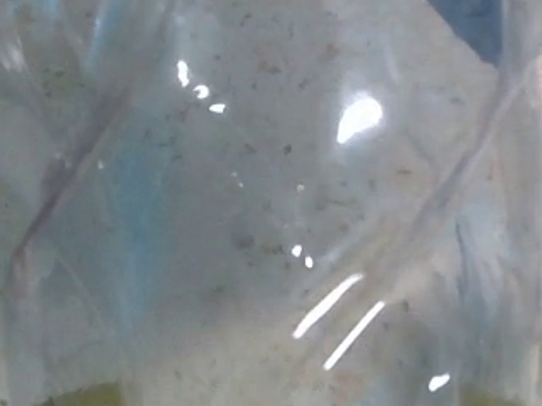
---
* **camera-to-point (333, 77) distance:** 6.4 inches
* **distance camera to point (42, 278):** 6.5 inches
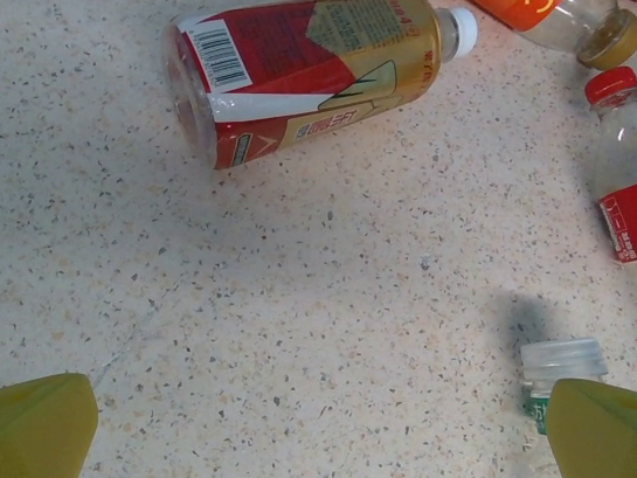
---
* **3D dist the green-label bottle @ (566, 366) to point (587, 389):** 6.9 inches
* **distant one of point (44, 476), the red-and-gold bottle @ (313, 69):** the red-and-gold bottle @ (313, 69)
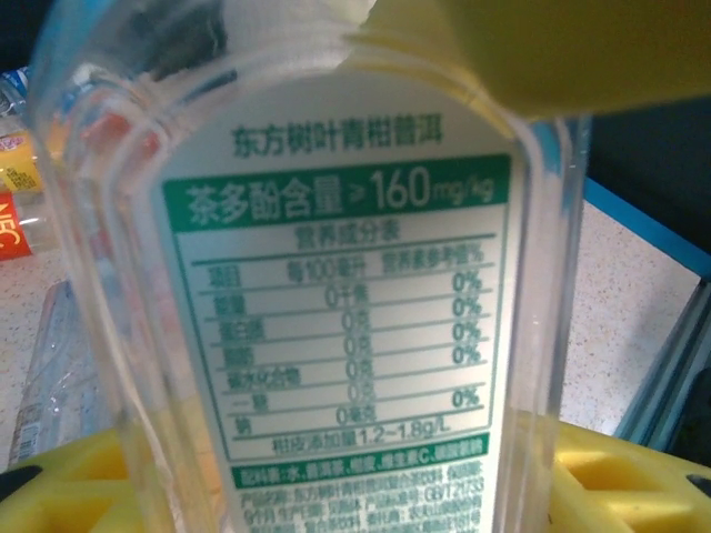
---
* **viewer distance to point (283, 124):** 1.6 inches
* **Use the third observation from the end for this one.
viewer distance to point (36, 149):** 6.5 inches
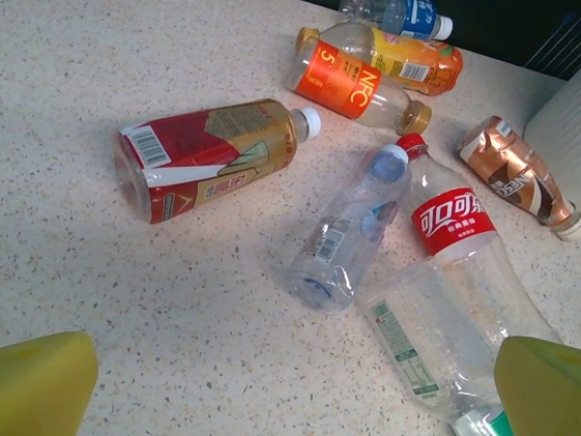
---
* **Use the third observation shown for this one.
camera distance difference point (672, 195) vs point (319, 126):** 21.8 inches
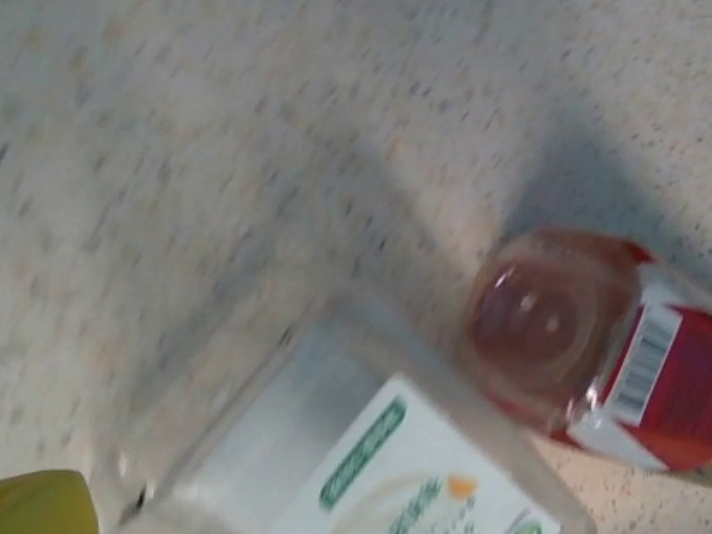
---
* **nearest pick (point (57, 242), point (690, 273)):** point (57, 242)
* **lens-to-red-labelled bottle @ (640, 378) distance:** 7.4 inches
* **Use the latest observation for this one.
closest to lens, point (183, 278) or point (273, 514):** point (273, 514)
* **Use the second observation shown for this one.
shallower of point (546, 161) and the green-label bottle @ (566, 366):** the green-label bottle @ (566, 366)
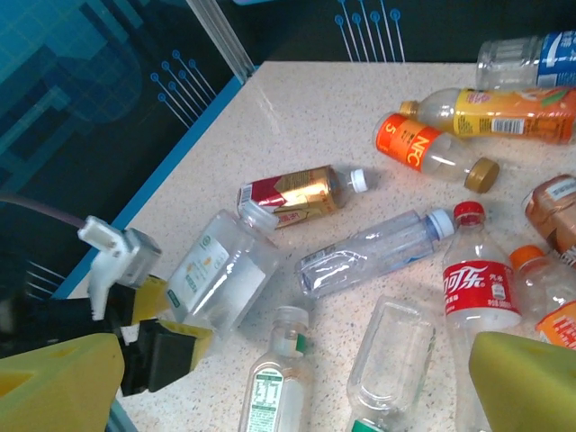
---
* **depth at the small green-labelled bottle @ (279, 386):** 13.4 inches
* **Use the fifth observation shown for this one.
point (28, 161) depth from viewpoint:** 6.6 inches
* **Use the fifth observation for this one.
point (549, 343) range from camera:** 7.8 inches
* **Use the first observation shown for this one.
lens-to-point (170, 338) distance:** 6.5 inches
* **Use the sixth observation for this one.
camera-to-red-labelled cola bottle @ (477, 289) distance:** 12.1 inches
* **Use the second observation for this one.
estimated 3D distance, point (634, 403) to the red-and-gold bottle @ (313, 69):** 7.2 inches
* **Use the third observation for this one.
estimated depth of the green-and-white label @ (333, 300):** 1.8 inches
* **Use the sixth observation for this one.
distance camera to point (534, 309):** 12.1 inches
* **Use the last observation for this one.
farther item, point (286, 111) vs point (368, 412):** point (286, 111)
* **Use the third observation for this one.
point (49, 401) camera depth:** 12.9 inches
